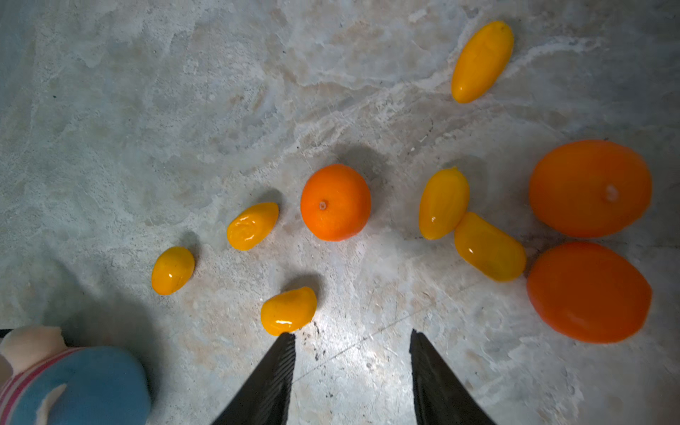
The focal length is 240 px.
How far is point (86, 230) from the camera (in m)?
0.222
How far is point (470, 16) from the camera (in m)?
0.139
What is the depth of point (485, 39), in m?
0.117
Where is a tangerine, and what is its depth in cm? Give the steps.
Location: (336, 193)
Edges: (301, 214), (369, 191)
Size in pixels = √((369 − 301)² + (214 − 191)²) = 72 px
Physical size ≈ 4.1 cm
Distance from the camera = focal length × physical size / size in pixels = 240 × 4.1 / 72 = 13.7 cm
